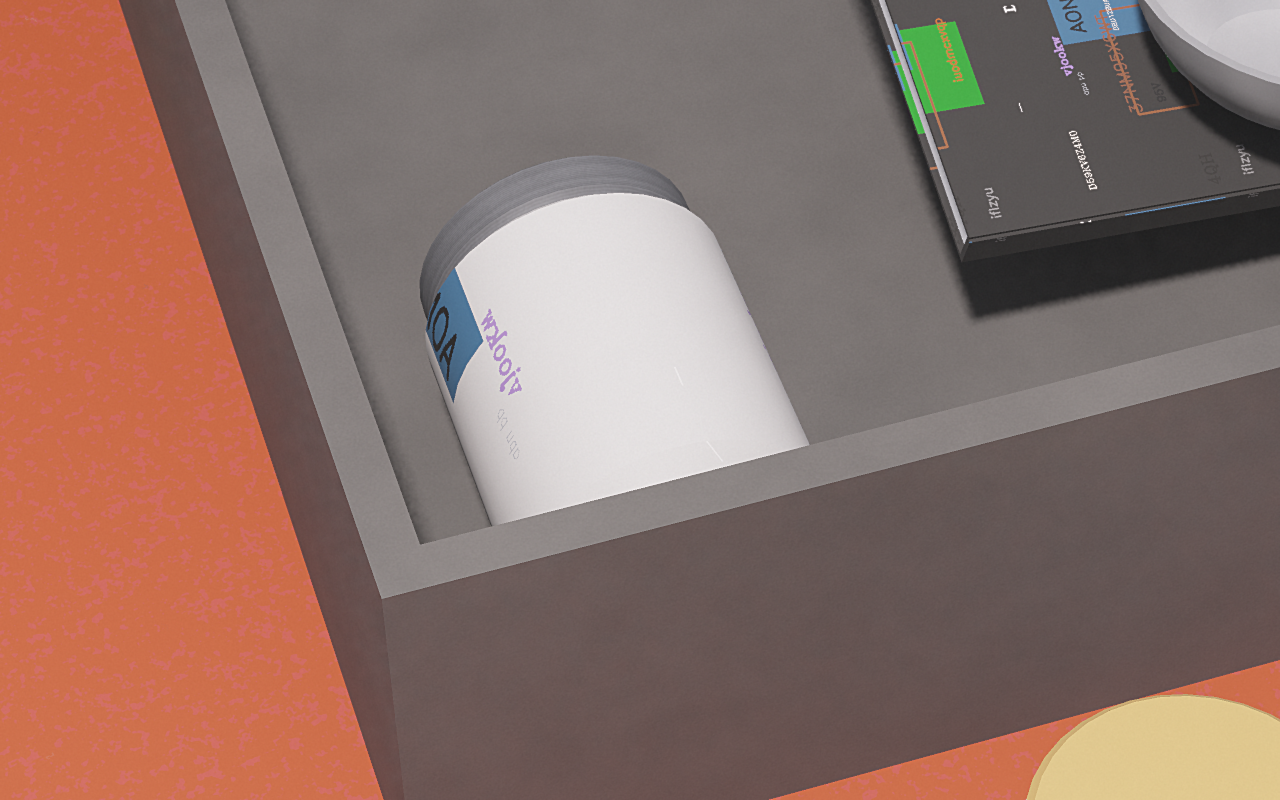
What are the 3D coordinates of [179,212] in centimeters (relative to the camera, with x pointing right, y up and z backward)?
(-13.3, 5.4, -110.6)

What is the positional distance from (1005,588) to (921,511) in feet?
0.148

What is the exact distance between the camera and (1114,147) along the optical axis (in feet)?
3.362

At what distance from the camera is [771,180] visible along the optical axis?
1106 millimetres

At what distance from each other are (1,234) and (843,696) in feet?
1.007

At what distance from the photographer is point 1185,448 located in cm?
91.2

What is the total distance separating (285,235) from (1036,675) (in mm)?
218

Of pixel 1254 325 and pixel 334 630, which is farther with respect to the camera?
pixel 1254 325

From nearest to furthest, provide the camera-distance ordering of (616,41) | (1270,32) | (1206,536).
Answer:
(1206,536)
(1270,32)
(616,41)

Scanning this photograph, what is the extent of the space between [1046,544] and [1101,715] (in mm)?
74

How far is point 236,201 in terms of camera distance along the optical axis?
96.1 centimetres

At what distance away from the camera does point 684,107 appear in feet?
3.696

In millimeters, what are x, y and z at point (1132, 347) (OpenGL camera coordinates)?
(137, 15, -1061)

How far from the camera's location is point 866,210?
43.21 inches

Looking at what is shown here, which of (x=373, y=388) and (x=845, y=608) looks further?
(x=373, y=388)

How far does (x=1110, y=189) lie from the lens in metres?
1.018

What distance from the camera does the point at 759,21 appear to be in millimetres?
1150
